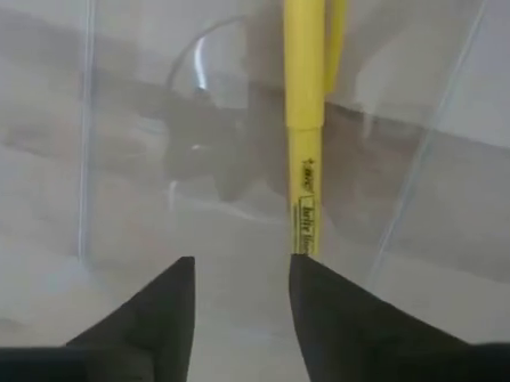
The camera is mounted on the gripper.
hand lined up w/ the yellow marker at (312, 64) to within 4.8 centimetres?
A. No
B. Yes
A

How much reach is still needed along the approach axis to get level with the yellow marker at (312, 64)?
1.8 centimetres

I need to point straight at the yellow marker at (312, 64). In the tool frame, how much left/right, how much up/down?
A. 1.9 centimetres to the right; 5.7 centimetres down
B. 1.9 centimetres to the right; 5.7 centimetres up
B

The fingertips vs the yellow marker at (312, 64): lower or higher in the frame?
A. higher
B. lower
B

